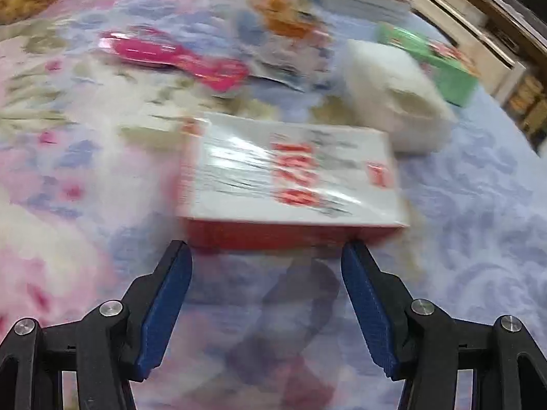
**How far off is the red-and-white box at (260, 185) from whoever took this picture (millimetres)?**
about 115 mm

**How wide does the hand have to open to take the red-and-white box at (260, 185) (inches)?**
about 2.0 in

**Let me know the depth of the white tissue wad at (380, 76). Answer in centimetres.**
about 17.8 cm

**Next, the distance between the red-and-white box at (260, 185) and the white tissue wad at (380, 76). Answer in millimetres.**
about 112 mm

